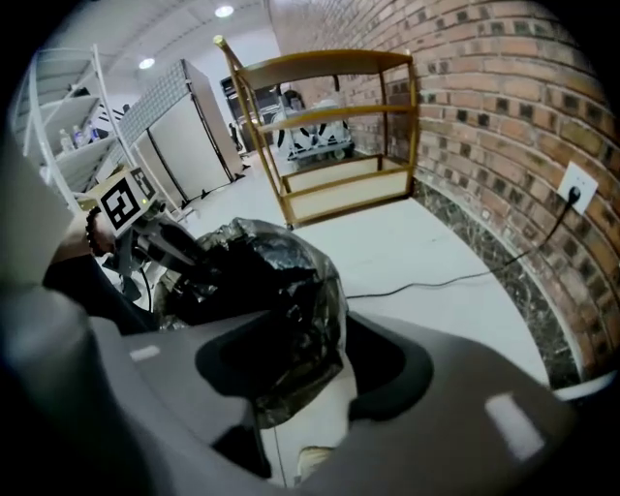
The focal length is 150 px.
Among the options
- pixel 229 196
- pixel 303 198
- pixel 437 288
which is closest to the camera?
pixel 437 288

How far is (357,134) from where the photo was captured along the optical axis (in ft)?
3.436

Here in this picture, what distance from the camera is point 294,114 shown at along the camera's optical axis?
97.8 cm

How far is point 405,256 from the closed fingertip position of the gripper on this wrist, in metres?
0.492

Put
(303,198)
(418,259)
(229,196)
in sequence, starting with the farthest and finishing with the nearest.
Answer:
(229,196) > (303,198) > (418,259)

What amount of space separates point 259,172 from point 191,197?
1.163 metres

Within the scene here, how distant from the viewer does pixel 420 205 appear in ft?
2.082

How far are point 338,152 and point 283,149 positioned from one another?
22.30 inches

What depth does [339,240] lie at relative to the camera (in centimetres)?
58.9

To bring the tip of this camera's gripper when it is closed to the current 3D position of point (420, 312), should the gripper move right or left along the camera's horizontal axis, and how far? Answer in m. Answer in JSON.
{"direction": "right", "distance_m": 0.306}

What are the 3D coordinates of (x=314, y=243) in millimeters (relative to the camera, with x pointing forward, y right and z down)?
(611, 10, 7)

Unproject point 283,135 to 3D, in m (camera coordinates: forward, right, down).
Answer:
(1.097, -0.249, -0.932)

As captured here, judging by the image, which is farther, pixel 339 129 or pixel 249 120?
pixel 339 129

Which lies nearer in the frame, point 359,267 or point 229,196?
point 359,267

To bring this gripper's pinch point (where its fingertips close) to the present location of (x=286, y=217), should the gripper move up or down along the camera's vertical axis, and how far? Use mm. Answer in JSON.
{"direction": "up", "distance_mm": 165}

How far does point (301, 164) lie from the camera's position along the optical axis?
4.748 feet

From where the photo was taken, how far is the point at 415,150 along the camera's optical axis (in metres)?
0.527

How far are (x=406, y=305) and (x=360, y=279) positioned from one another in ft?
0.514

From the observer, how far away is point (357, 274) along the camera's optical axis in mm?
461

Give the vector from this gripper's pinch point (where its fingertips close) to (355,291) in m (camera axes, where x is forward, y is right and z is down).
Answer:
(0.315, 0.138, 0.097)

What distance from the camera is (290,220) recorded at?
66.6 centimetres

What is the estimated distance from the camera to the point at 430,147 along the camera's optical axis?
462 millimetres

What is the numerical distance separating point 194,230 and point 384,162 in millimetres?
1528

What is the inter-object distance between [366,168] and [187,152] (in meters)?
2.159

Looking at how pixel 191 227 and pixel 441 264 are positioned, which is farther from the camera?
pixel 191 227

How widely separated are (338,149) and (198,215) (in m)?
1.568

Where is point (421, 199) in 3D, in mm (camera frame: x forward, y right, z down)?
(618, 552, -215)
